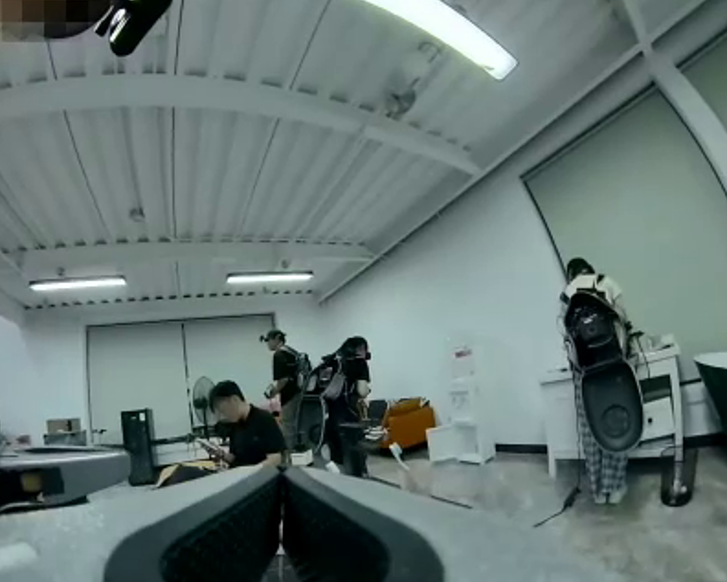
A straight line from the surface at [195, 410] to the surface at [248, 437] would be 2.8m long.
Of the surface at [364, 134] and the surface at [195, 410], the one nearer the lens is the surface at [364, 134].
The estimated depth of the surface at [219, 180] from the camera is 2.2m.
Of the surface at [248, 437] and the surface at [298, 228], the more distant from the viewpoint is the surface at [298, 228].
